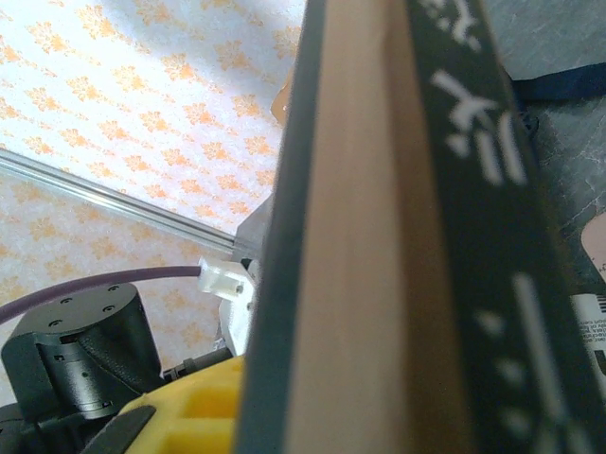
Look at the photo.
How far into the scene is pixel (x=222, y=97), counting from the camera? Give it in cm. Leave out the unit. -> 63.8
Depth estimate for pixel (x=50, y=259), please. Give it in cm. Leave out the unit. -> 76.8
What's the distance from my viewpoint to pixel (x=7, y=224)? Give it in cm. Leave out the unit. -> 75.1
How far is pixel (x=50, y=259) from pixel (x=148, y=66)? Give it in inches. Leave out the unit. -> 18.3
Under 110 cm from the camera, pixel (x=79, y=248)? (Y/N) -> Y.
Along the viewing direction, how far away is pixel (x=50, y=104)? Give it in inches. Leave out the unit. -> 26.6
